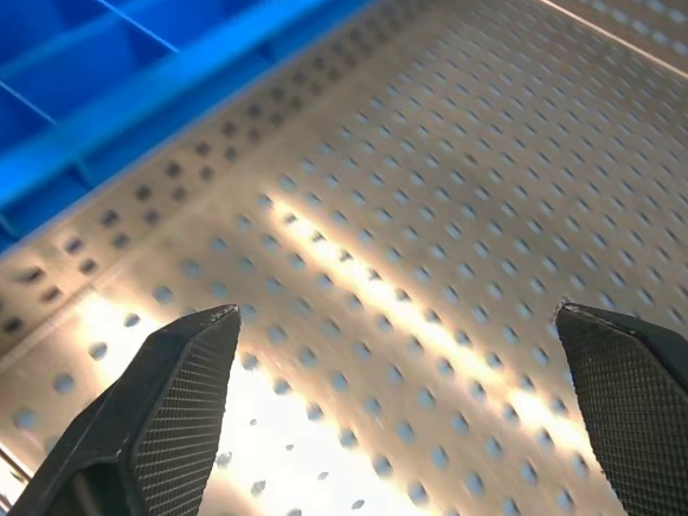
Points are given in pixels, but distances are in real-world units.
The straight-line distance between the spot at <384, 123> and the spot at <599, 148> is 13.6cm.
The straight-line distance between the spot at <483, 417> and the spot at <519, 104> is 20.0cm.
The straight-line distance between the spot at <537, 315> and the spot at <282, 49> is 17.7cm.
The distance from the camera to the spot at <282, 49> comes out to 23.0cm.
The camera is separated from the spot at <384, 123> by 26.2cm.
